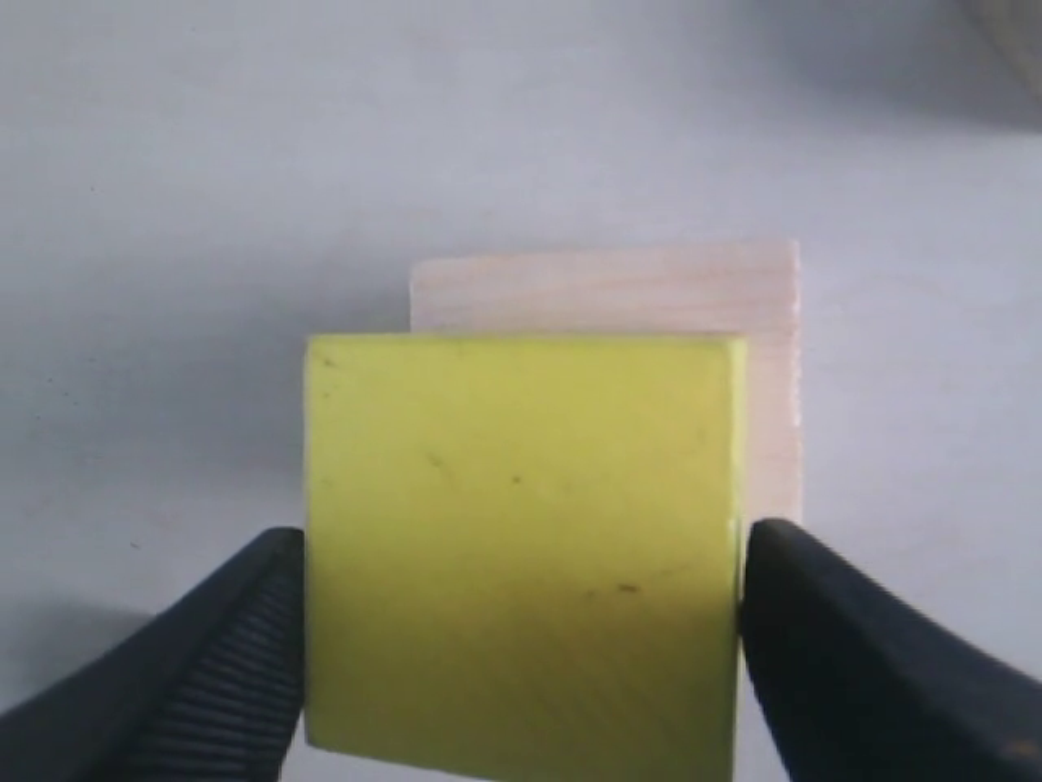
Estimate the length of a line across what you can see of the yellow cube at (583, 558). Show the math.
Actual span ≈ 5.5 cm
Edge pixels: (309, 557), (738, 560)
Apparent span = √((738 - 309)² + (560 - 557)²) = 429 px
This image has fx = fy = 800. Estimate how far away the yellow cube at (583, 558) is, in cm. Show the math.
Depth = focal length · actual span / apparent span = 800 · 5.5 / 429 = 10.3 cm
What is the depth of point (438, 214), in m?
0.26
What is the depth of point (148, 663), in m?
0.08
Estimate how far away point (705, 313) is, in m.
0.16
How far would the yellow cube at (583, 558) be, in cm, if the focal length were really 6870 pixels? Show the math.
Depth = focal length · actual span / apparent span = 6870 · 5.5 / 429 = 88.1 cm
